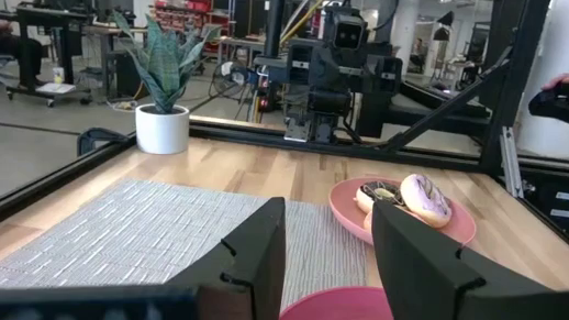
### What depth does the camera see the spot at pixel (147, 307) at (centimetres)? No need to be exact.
About 4cm

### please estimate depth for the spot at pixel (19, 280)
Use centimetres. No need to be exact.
About 34cm

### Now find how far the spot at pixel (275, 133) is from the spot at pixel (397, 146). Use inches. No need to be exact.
About 10in

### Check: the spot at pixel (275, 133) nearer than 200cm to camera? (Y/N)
Y

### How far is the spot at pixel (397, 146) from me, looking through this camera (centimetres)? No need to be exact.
About 70cm

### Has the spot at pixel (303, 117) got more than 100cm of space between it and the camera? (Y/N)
N

